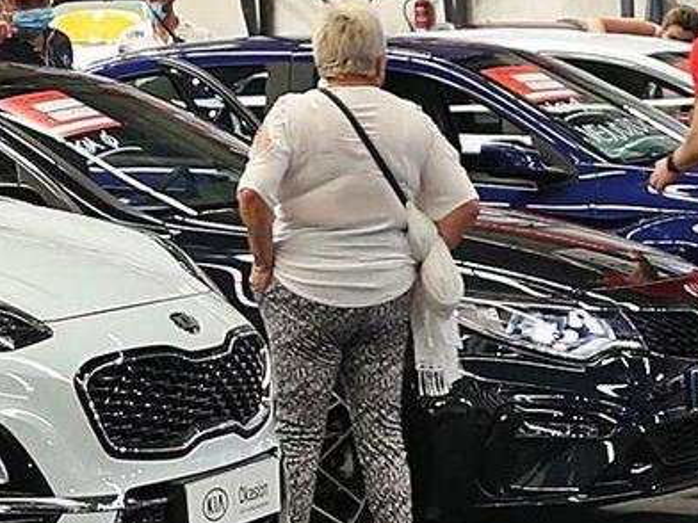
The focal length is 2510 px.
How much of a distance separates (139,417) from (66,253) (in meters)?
0.50

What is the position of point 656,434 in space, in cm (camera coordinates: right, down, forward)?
(85, 48, 705)

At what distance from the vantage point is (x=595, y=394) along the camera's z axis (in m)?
6.91

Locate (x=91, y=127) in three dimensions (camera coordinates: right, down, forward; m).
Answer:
(-0.76, -0.40, 7.42)

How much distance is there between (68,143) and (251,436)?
212cm

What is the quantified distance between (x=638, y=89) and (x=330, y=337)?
5.18 metres

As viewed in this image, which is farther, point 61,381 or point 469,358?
point 469,358

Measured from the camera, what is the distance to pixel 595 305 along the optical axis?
23.2 ft

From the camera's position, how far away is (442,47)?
30.9 ft

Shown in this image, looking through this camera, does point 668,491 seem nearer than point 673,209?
Yes

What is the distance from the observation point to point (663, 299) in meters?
7.36

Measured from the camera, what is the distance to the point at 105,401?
16.3ft

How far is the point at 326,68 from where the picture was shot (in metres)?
6.56

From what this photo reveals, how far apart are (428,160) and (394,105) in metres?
0.17

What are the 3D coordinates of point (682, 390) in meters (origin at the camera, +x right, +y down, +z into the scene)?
(0.94, 0.36, 7.17)

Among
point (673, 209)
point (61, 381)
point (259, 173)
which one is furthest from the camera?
point (673, 209)

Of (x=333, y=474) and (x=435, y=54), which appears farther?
(x=435, y=54)

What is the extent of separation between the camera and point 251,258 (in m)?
6.85

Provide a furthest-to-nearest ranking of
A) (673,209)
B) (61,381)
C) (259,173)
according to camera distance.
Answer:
(673,209) > (259,173) > (61,381)

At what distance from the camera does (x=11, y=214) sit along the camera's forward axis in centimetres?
571

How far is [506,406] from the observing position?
6829mm

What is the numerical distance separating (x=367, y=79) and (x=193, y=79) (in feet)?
9.42

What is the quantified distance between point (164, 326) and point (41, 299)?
0.98 feet
